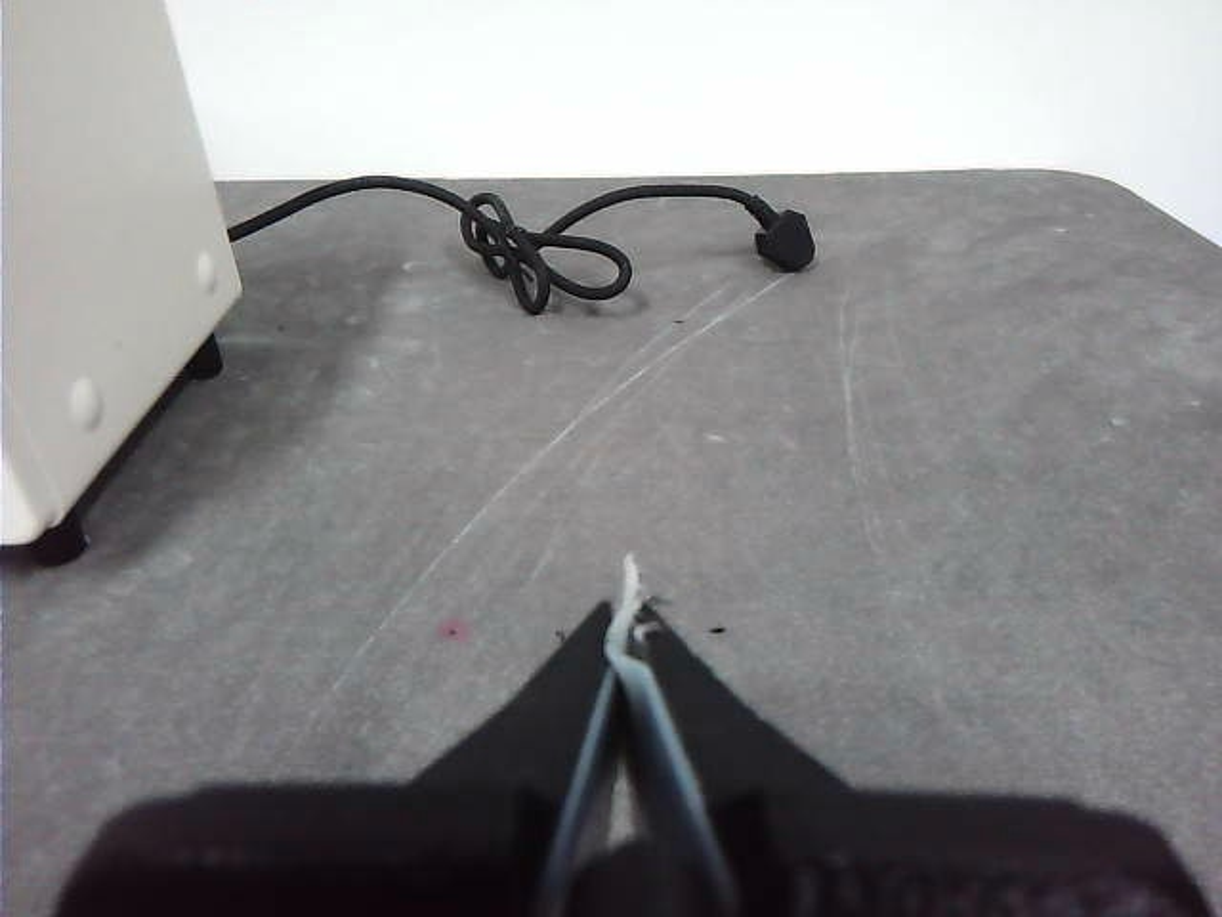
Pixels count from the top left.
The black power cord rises 40 mm from the table.
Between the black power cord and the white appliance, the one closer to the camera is the white appliance.
